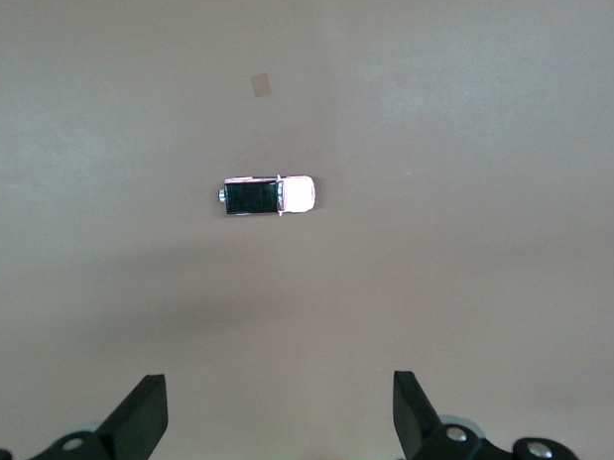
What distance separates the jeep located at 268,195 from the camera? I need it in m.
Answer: Maybe 0.542 m.
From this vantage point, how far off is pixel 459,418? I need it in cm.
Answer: Maybe 64.5 cm.
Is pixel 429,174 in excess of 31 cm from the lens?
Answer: yep
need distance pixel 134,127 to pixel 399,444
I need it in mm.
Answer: Around 665 mm, point to point.
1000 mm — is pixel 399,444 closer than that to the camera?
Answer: yep
